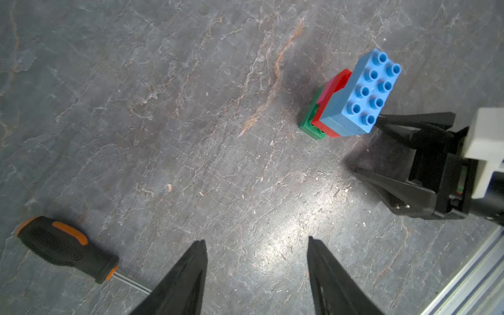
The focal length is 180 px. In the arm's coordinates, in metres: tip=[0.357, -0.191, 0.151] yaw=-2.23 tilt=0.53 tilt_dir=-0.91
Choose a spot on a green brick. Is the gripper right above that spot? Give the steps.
Green brick: pixel (305, 122)
Spot straight below the gripper: (239, 199)
Gap right in the picture ≈ 0.084 m
Gap up in the picture ≈ 0.093 m
Picture right, in the arm's axes = (cos(yaw), sin(yaw)) = (cos(-2.23), sin(-2.23)) = (-0.612, -0.790)
Picture up, in the arm's axes = (-sin(yaw), cos(yaw)) = (0.790, -0.612)
Move = gap right × picture right + gap up × picture up = 0.084 × (-0.612, -0.790) + 0.093 × (0.790, -0.612) = (0.022, -0.123) m
Target = tip + move = (0.357, -0.191) + (0.022, -0.123) = (0.379, -0.314) m
Length of the move = √(0.022² + (-0.123)²) = 0.125 m
Lined up (within 0.02 m)? 0.125 ≥ 0.02, so no
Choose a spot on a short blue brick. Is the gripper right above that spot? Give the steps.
Short blue brick: pixel (356, 104)
Spot straight below the gripper: (239, 199)
Gap right in the picture ≈ 0.091 m
Gap up in the picture ≈ 0.091 m
Picture right, in the arm's axes = (cos(yaw), sin(yaw)) = (cos(-2.23), sin(-2.23)) = (-0.612, -0.790)
Picture up, in the arm's axes = (-sin(yaw), cos(yaw)) = (0.790, -0.612)
Move = gap right × picture right + gap up × picture up = 0.091 × (-0.612, -0.790) + 0.091 × (0.790, -0.612) = (0.016, -0.128) m
Target = tip + move = (0.357, -0.191) + (0.016, -0.128) = (0.373, -0.319) m
Length of the move = √(0.016² + (-0.128)²) = 0.129 m
Lined up (within 0.02 m)? 0.129 ≥ 0.02, so no
